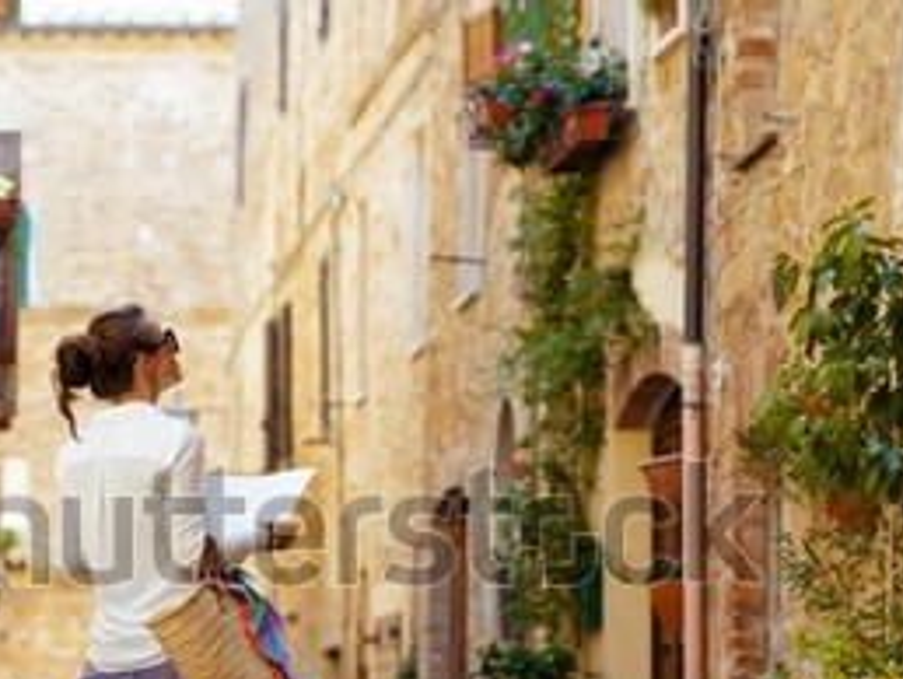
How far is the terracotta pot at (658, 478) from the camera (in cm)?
1471.1
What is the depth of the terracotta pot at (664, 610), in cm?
1483.6
